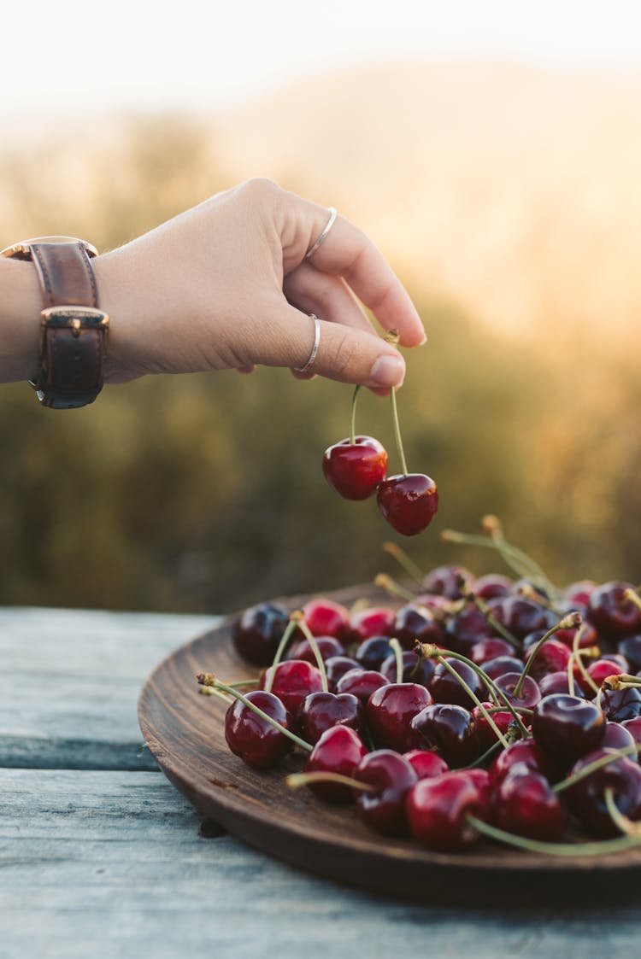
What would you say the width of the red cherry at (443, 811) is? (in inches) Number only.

0.9

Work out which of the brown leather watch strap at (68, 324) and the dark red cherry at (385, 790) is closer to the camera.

dark red cherry

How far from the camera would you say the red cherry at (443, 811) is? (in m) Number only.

0.407

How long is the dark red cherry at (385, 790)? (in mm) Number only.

27

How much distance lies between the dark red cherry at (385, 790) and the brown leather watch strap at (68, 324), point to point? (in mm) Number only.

204

